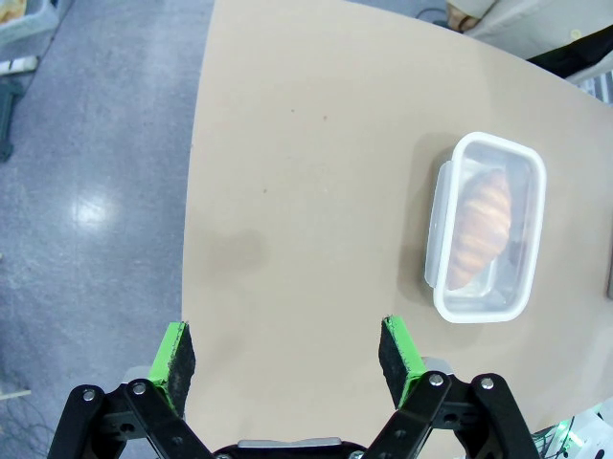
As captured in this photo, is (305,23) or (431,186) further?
(431,186)

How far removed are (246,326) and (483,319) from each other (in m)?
0.270

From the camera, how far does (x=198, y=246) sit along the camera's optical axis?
338 mm

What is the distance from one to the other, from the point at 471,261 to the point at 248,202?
267 millimetres

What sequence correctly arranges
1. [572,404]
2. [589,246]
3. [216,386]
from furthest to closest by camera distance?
1. [572,404]
2. [589,246]
3. [216,386]

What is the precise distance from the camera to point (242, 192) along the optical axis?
33.8 centimetres

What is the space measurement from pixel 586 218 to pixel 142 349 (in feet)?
4.680

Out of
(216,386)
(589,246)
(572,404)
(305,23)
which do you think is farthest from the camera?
(572,404)

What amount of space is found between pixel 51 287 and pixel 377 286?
4.454 feet

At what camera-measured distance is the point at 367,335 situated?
1.236 feet

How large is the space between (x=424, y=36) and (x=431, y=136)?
12.2 centimetres

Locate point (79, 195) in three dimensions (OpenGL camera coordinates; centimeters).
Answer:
(-85.3, 14.7, -111.4)

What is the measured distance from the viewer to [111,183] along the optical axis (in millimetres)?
1128

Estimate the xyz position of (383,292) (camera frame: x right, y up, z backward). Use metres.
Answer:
(0.085, -0.064, -0.373)

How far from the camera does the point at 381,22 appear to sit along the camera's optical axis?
13.16 inches

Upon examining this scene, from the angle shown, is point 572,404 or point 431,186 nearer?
point 431,186

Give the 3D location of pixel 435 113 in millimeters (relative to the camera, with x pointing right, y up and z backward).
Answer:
(145, 136, -356)

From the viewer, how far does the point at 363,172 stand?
353mm

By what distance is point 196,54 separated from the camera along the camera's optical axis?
1119 millimetres

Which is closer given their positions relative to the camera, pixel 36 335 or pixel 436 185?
pixel 436 185

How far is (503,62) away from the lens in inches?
14.21

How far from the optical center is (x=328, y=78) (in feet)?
1.099

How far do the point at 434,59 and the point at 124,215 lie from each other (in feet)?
3.765
